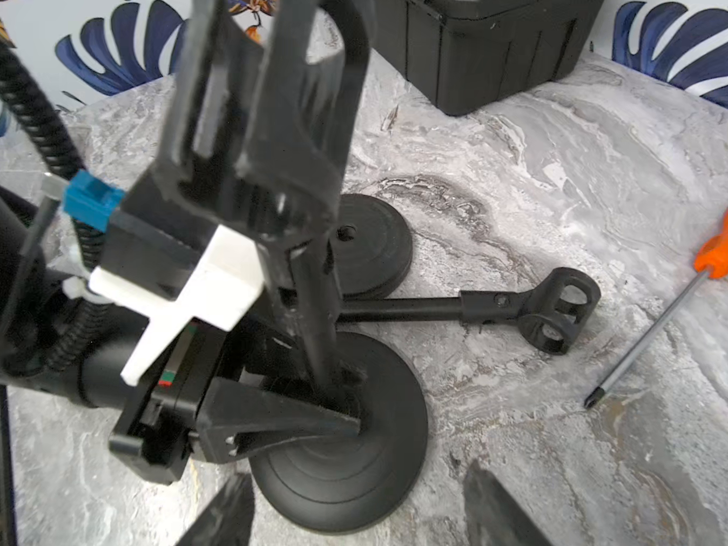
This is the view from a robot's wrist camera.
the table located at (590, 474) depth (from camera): 8.2 inches
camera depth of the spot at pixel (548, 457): 8.5 inches
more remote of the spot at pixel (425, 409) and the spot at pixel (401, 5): the spot at pixel (401, 5)
